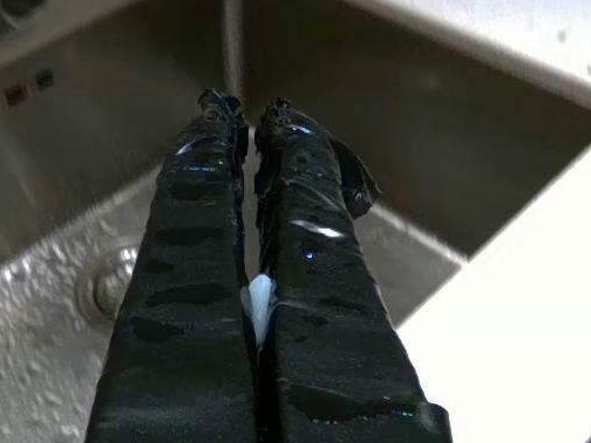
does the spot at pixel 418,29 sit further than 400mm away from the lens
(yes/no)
yes
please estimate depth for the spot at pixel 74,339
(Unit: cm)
66.2cm.
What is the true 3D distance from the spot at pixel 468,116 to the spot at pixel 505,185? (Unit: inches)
Just about 2.6in.
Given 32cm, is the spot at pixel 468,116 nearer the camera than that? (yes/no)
no
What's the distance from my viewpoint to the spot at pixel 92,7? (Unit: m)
The spot at pixel 92,7 sits about 0.658m away.
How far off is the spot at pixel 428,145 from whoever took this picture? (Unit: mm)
Looks like 701mm.
